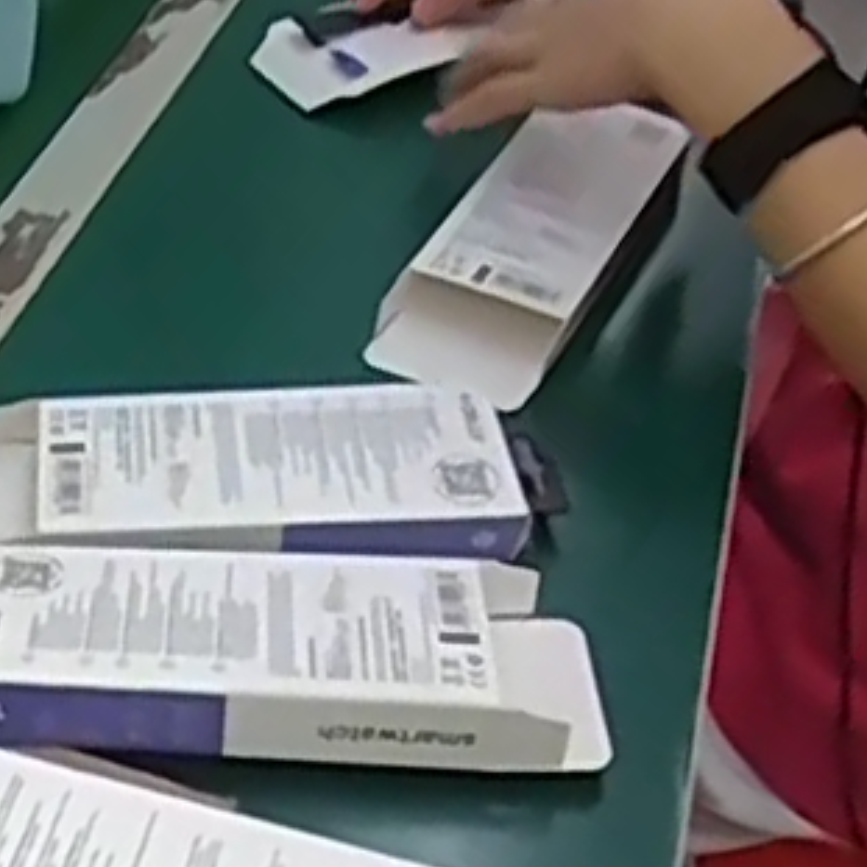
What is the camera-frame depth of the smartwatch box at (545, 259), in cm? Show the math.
Opposite edges: (620, 106), (433, 383)
Actual size across the view: about 14.5 cm
Size in the image = sqrt((620 - 433)^2 + (383 - 106)^2) = 334 px
Focal length: about 1540 px
Distance = focal length * actual size / size in the image = 1540 * 14.5 / 334 = 66.9 cm
